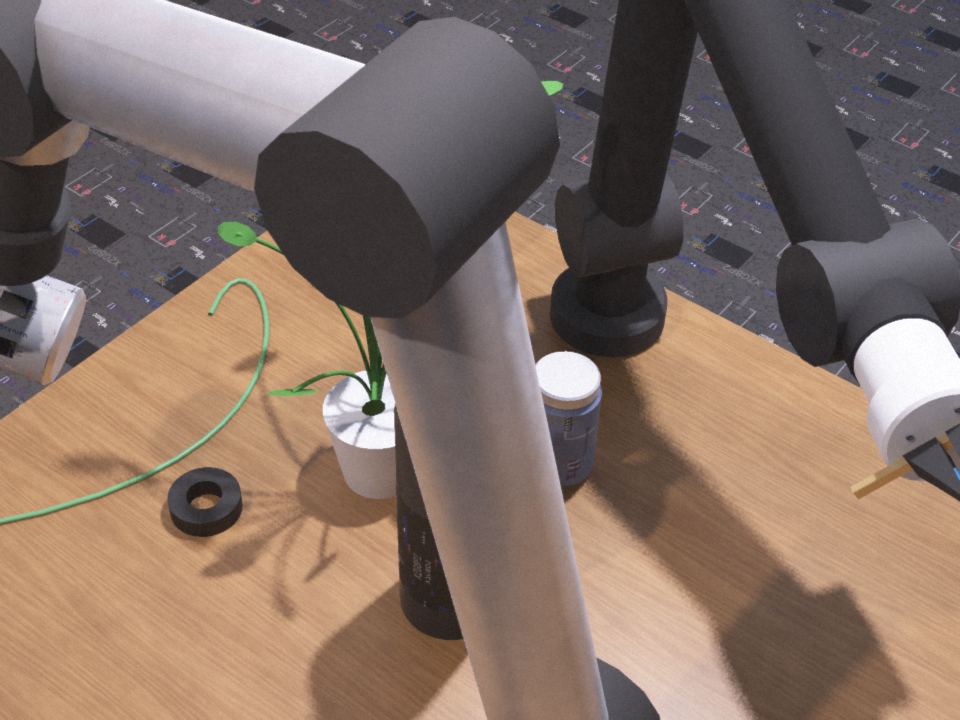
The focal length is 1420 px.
Prompt: Which is at less depth: the jar at (571,411) or the spot at (826,173)?
Response: spot at (826,173)

Prompt: Which is at less depth: the spot at (913,152) or the spot at (601,702)?
Response: spot at (601,702)

Prompt: Using depth, how far is the spot at (856,622) from the jar at (571,411)? In metres, please. Leave out the unit.
Response: 0.30

Prompt: is the camera less than 2 meters away from the spot at (845,658)
Yes or no?
Response: yes

